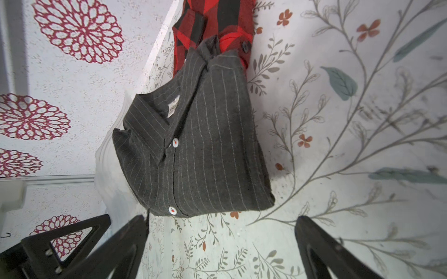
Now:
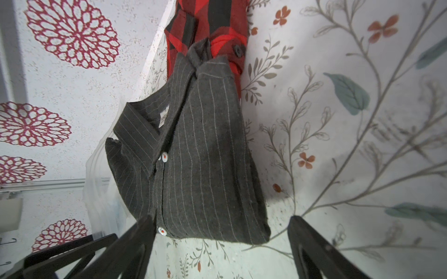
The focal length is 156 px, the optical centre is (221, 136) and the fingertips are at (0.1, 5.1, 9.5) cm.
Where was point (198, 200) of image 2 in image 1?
[211, 176]
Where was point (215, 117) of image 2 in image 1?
[226, 103]
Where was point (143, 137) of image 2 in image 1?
[152, 126]
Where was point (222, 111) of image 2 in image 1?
[232, 97]
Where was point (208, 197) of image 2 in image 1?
[220, 172]
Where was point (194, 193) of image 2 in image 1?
[207, 169]
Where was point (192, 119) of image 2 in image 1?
[204, 105]
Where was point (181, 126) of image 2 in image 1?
[194, 112]
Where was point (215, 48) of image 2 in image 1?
[224, 45]
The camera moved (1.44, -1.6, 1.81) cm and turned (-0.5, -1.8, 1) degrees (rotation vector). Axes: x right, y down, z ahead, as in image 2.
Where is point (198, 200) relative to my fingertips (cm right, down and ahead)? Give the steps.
Match in image 1: (211, 176)
Lens distortion: small
Corrected for the turn = (211, 176) rotated by (0.5, 1.8, -1) degrees = (217, 175)
Disparity in y = 175 - 200 = -25 px
Pixels from centre = 175 - 136 = 39 px
Depth = (focal length * move down - pixels from centre * move ahead) / disparity = (156 * (-1.6) - 39 * 1.81) / (-25) = (-249.6 - 70.59) / (-25) = -320.19 / (-25) = 12.8 cm
Right of the camera: about -1.9 cm
Down from the camera: about 4.9 cm
From the fingertips = (right, down, depth) - fingertips = (-1.9, 4.9, 12.8) - (0.1, 5.1, 9.5) = (-2.0, -0.2, 3.3) cm
If I closed now, would that point be between the fingertips? no
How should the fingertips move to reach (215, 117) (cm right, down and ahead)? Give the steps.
Match in image 1: (226, 103)
Lens distortion: small, but non-square pixels can throw off triangulation
Estimated depth: about 13.1 cm
Right of the camera = (x - centre x) * depth / focal length = (215 - 221) * 13.1 / 156 = -0.5 cm
Down from the camera = (y - centre y) * depth / focal length = (117 - 136) * 13.1 / 156 = -1.6 cm
From the fingertips = (right, down, depth) - fingertips = (-0.5, -1.6, 13.1) - (0.1, 5.1, 9.5) = (-0.6, -6.7, 3.6) cm
If I closed now, would that point be between the fingertips? no
